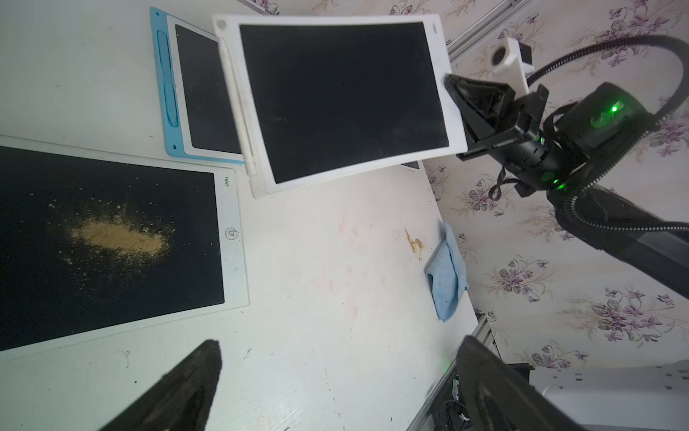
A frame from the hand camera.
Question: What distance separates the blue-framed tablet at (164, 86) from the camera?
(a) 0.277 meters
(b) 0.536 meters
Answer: (a) 0.277 meters

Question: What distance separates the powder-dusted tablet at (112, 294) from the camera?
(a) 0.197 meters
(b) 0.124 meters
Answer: (a) 0.197 meters

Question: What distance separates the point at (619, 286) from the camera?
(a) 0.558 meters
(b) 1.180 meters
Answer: (a) 0.558 meters

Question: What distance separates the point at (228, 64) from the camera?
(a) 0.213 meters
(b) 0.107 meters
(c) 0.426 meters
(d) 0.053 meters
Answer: (a) 0.213 meters

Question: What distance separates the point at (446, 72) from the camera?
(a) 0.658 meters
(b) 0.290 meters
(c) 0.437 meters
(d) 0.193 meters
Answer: (b) 0.290 meters

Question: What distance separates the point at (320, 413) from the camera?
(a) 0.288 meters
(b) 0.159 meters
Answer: (a) 0.288 meters

